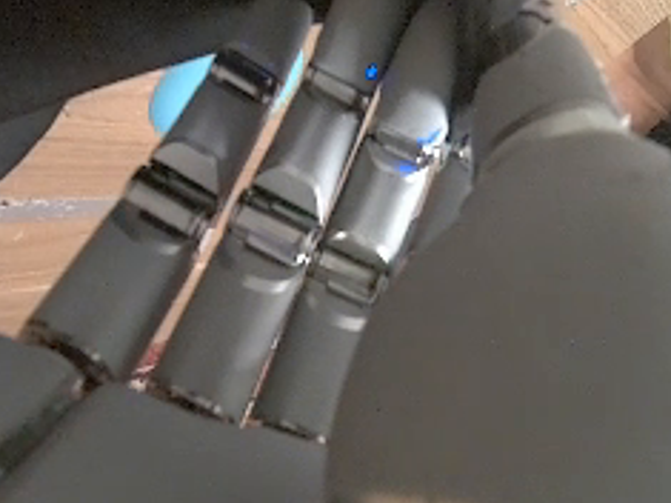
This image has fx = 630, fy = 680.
Operator: quick check: the spot at pixel (41,218) or the spot at pixel (121,104) closer to cam?
Robot: The spot at pixel (121,104).
Operator: depth from camera for the spot at pixel (135,87)
No need to be exact.
Robot: 33 centimetres.
Operator: does the camera sit more than 20 centimetres from the spot at pixel (141,95)
Robot: Yes.
Operator: Next, the distance between the spot at pixel (41,218) and the spot at pixel (135,87). No need to be exact.
Robot: 11 centimetres.
